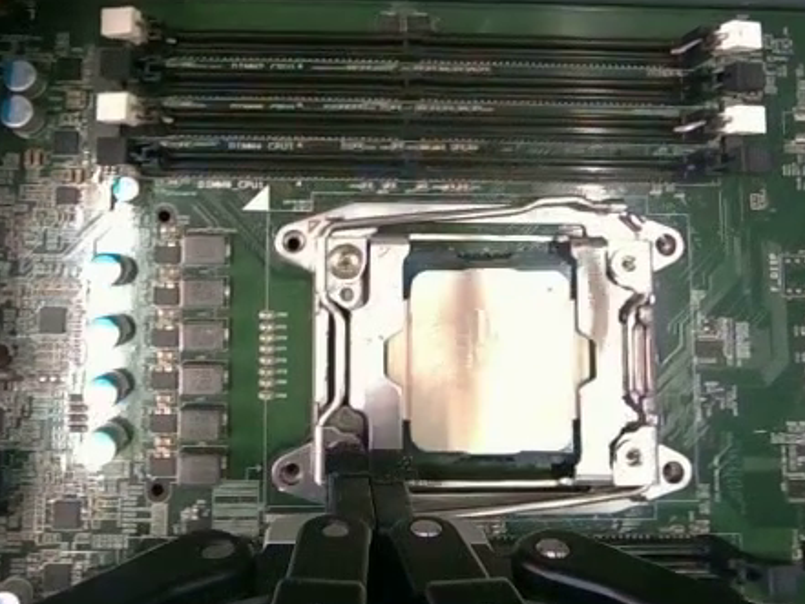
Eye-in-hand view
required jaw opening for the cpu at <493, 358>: 0.05 metres.
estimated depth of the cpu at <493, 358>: 0.17 metres.
